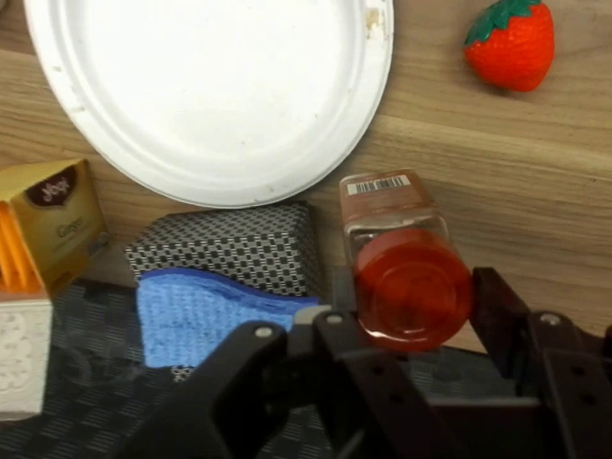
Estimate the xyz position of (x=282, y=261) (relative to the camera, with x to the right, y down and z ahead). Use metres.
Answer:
(-0.014, 0.020, 0.288)

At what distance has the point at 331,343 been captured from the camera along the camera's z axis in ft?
0.370

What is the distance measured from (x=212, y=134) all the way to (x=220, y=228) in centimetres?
6.8

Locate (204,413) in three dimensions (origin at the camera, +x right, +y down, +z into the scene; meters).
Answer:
(-0.019, 0.035, 0.091)

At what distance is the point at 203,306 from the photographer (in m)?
0.284

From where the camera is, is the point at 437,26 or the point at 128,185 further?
the point at 128,185

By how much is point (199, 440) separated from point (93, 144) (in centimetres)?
28.0

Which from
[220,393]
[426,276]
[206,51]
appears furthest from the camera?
[206,51]

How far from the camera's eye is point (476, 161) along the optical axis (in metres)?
0.302

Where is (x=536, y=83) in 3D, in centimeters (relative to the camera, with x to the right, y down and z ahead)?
(12.7, -8.0, 25.2)

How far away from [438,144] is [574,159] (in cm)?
8.6

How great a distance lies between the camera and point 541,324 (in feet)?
0.392

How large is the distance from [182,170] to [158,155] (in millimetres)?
19

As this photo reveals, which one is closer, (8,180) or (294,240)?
(294,240)

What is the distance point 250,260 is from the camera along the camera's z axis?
291 mm

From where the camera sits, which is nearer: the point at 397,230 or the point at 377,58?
the point at 397,230

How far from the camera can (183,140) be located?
0.326 metres

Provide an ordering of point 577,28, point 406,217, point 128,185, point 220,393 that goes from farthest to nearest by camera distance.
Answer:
point 128,185, point 577,28, point 406,217, point 220,393

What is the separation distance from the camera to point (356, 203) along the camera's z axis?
0.675 feet

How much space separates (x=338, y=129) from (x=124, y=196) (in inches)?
6.79

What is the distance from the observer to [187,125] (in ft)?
1.057

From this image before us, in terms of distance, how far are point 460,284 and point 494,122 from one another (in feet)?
0.571

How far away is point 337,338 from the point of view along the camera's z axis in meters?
0.116
